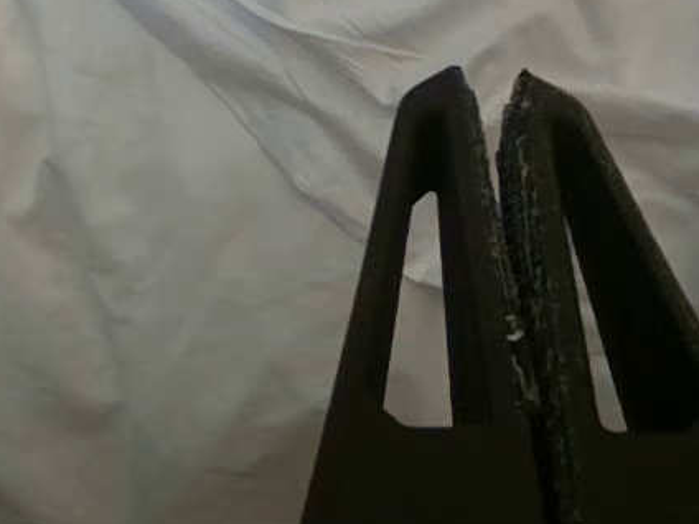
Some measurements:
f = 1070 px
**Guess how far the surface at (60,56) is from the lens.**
The depth is 41.6cm.

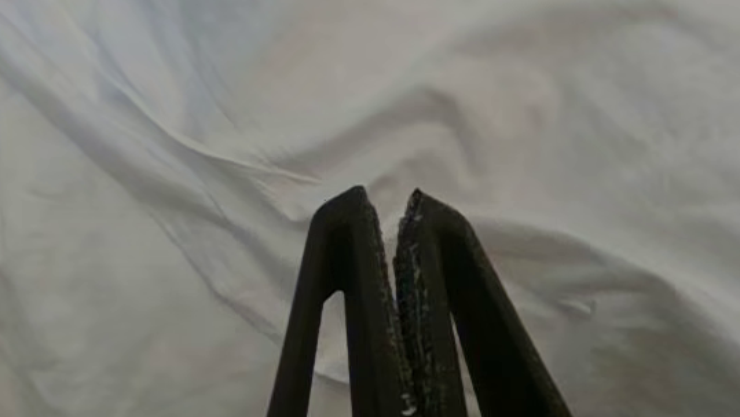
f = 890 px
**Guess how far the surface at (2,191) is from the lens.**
The depth is 39.9cm.

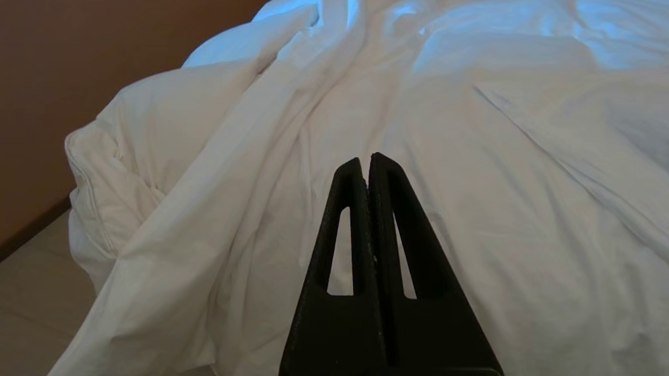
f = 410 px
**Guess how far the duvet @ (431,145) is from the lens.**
The depth is 52.3cm.

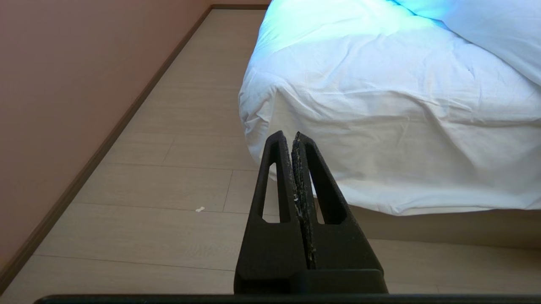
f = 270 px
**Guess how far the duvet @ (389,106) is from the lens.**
The depth is 46.6cm.

